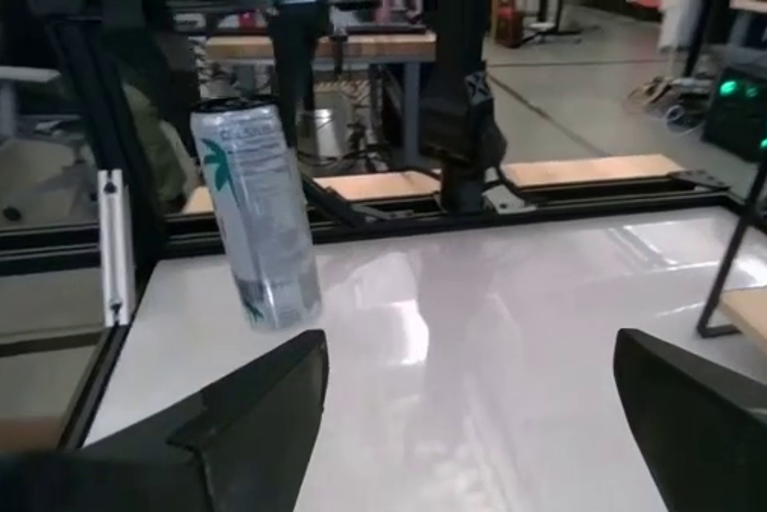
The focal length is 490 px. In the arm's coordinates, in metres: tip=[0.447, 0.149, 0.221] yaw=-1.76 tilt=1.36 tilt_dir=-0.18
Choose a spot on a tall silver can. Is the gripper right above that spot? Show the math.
Tall silver can: at (258, 213)
Where the gripper would land: below the picture
Gap right in the picture ≈ -0.125 m
Gap up in the picture ≈ 0.211 m
Picture right, in the arm's axes = (cos(yaw), sin(yaw)) = (cos(-1.76), sin(-1.76)) = (-0.188, -0.982)
Picture up, in the arm's axes = (-sin(yaw), cos(yaw)) = (0.982, -0.188)
Move = gap right · picture right + gap up · picture up = -0.125 · (-0.188, -0.982) + 0.211 · (0.982, -0.188) = (0.231, 0.083) m
Goal = tip + move = (0.447, 0.149) + (0.231, 0.083) = (0.678, 0.232) m
Distance to move = √(0.231² + 0.083²) = 0.245 m
Lined up (within 0.02 m)? 0.245 ≥ 0.02, so no
